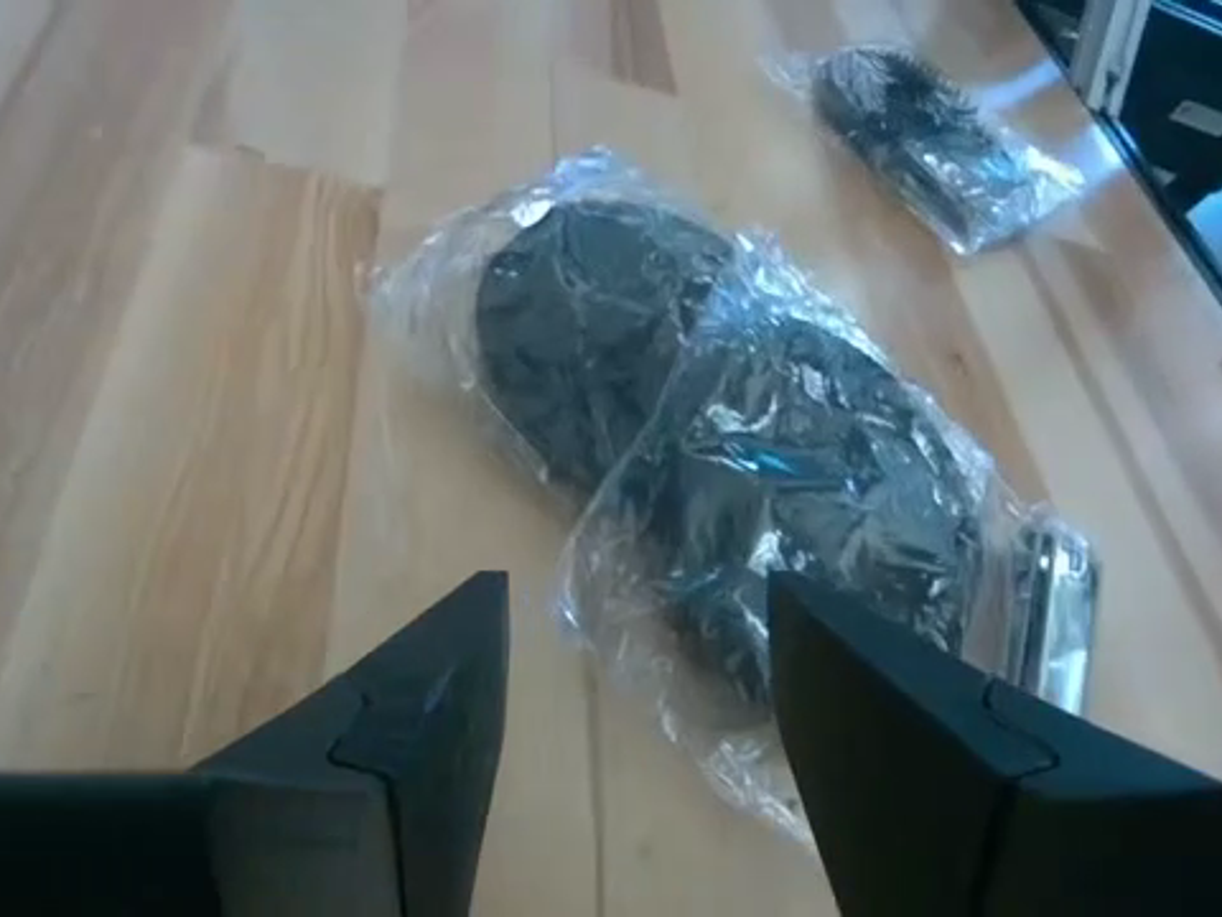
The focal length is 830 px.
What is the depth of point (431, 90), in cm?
22.3
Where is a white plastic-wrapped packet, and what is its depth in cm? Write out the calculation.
Position in the image: (963, 169)
Endpoints: (804, 57), (1033, 223)
Size in the image = √((1033 - 804)² + (223 - 57)²) = 283 px
Real size ≈ 10.6 cm
Depth = focal length × real size / size in the image = 830 × 10.6 / 283 = 31.1 cm
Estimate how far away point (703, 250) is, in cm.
20.1
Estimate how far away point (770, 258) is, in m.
0.22
